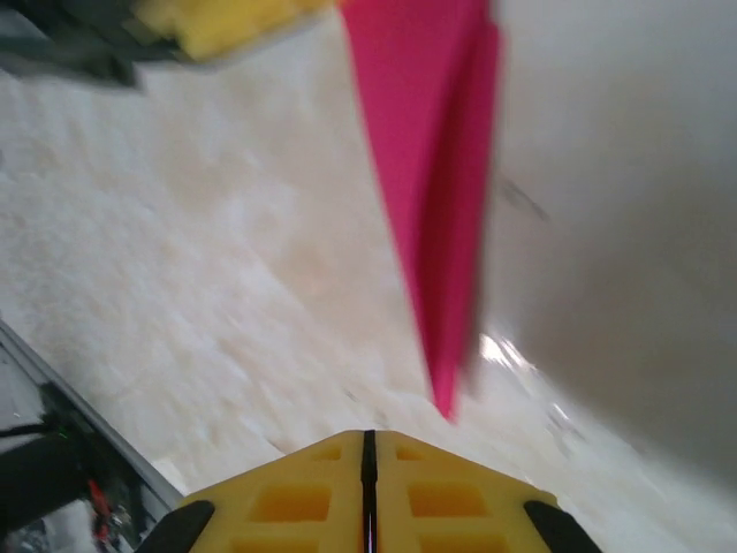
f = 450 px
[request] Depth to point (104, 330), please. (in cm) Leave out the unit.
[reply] 30.2
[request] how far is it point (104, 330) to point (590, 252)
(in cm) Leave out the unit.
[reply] 30.9
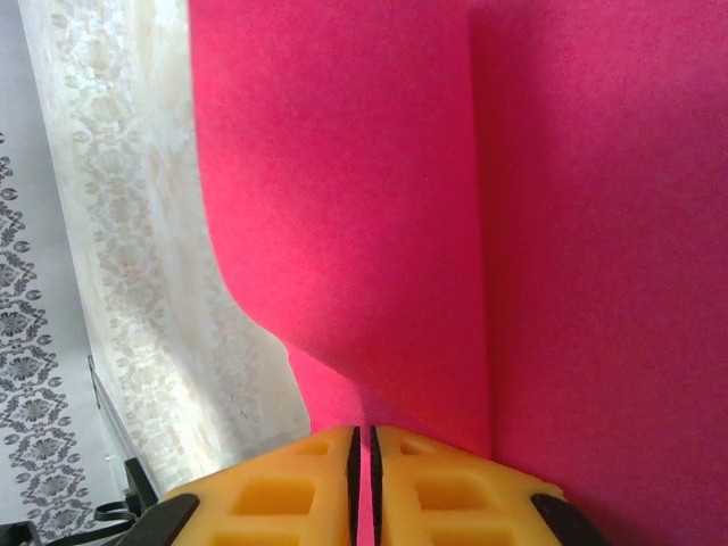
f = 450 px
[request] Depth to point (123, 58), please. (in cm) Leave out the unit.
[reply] 19.5
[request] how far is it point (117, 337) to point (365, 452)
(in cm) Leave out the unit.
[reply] 33.2
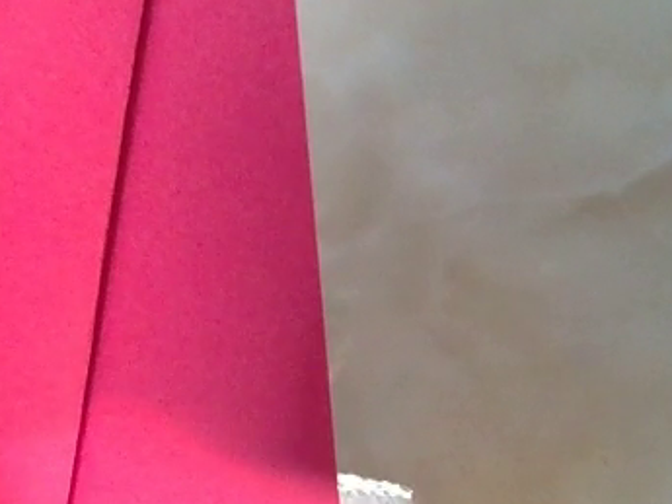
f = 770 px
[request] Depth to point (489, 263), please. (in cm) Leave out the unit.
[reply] 8.6
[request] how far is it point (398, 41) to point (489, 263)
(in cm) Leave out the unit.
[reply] 2.6
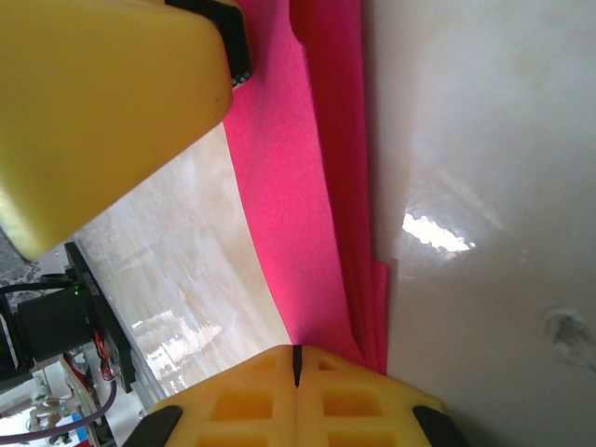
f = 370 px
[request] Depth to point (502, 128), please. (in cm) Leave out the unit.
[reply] 4.6
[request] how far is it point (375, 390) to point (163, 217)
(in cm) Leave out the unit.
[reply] 11.9
